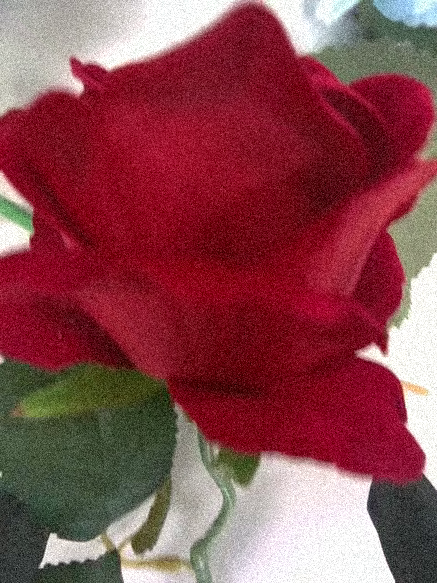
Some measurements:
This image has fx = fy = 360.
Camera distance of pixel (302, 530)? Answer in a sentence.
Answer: It's roughly 6 in from the lens.
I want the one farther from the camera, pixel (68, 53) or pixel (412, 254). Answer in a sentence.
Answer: Pixel (412, 254) is deeper.
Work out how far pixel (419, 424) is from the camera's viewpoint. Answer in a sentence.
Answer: The camera is 6 in from pixel (419, 424).
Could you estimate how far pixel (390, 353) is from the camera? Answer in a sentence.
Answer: Pixel (390, 353) sits about 6 in away.
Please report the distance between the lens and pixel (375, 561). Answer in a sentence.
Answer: I'd estimate 6 in.
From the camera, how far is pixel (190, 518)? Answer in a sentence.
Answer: Its depth is about 5 in.
